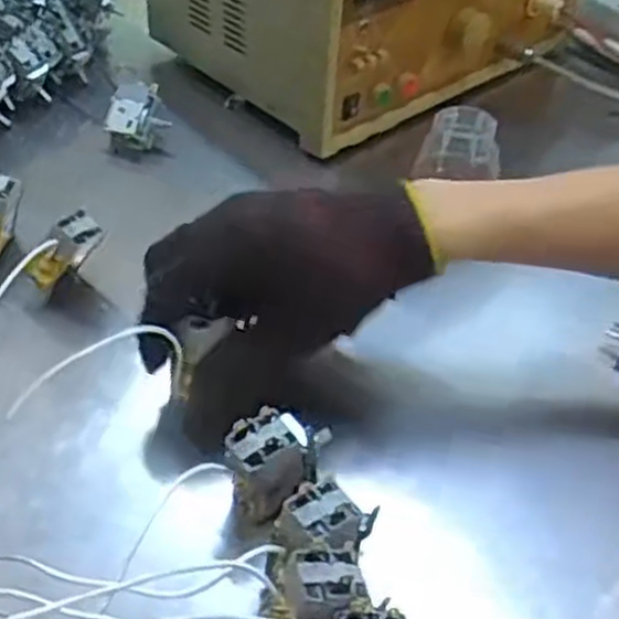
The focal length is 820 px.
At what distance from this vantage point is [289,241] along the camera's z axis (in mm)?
453

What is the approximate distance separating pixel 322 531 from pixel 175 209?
0.369m

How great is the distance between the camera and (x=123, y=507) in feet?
1.490

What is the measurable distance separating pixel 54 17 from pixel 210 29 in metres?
0.147

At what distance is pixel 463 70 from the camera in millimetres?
719

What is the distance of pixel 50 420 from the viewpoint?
0.451m

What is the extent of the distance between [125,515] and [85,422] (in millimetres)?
55

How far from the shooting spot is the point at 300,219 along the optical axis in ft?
1.459

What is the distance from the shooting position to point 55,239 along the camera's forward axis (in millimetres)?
483

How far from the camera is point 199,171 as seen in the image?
0.651 meters

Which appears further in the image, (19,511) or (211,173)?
(211,173)

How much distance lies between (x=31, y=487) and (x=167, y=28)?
17.58 inches

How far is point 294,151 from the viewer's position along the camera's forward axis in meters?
0.652

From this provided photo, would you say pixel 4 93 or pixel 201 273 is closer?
pixel 201 273

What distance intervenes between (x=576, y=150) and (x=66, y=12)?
0.463 m

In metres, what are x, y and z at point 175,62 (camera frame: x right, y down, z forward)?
(-0.122, -0.226, 0.728)

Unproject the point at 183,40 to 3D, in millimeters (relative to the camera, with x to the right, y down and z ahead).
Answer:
(-111, -238, 703)

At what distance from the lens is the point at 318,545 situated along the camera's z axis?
354mm

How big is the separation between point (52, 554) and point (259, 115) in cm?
39.1

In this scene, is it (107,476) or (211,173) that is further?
(211,173)

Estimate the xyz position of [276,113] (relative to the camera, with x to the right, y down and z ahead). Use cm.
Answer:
(-2.8, -16.1, 66.5)
